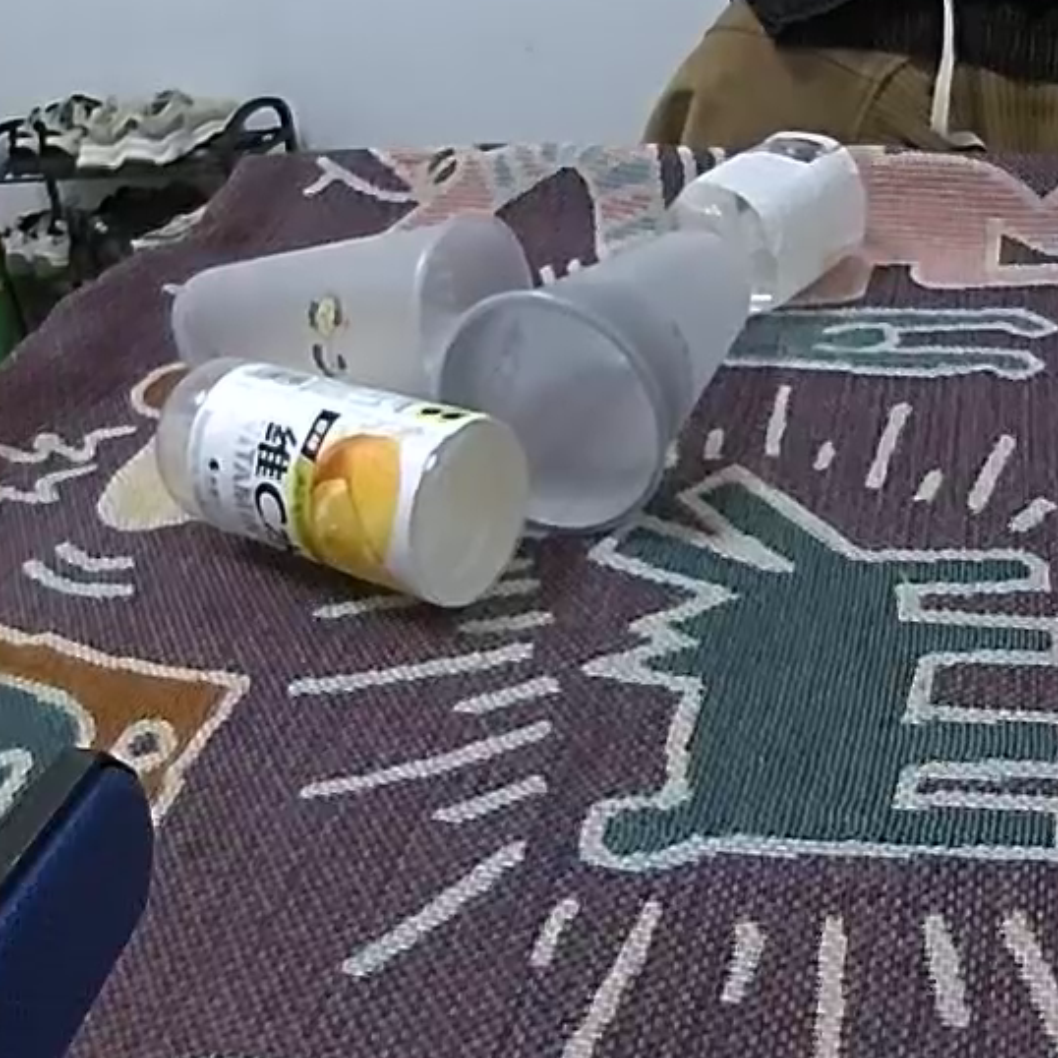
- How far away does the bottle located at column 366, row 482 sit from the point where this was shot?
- approx. 361 millimeters
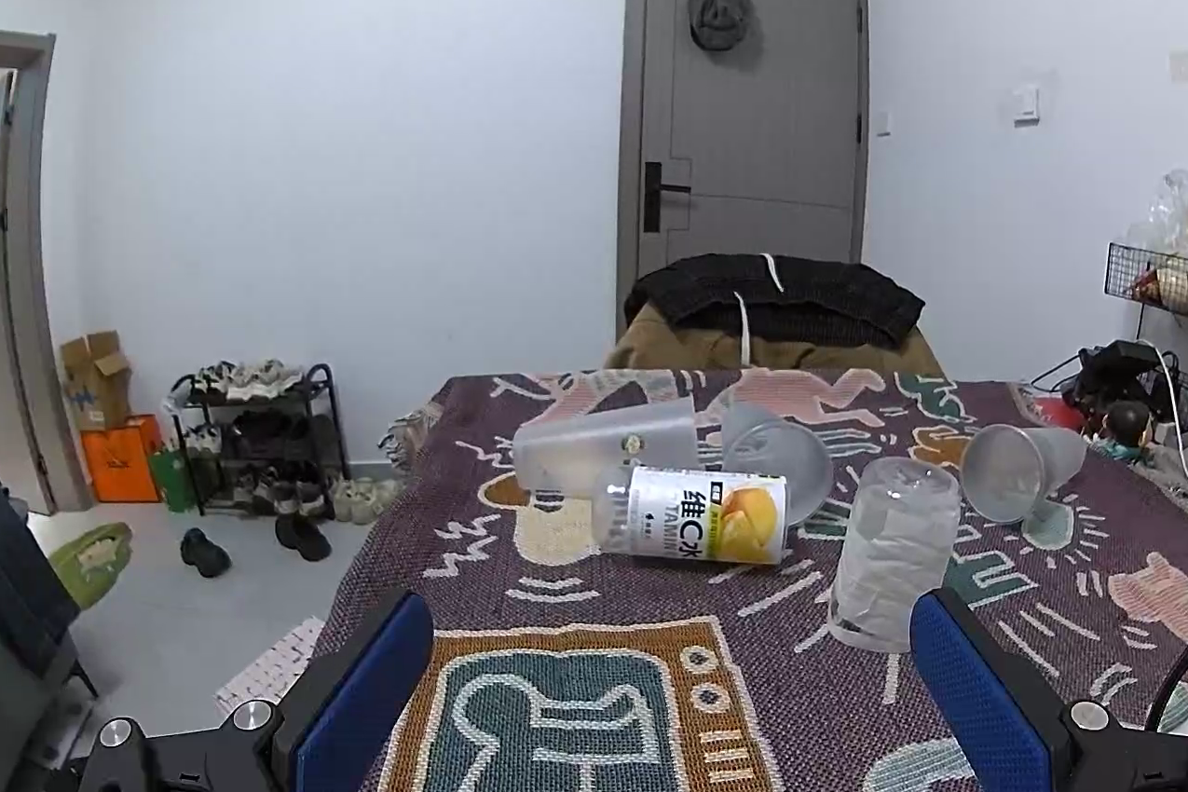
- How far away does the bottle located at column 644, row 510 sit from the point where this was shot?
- approx. 370 millimeters
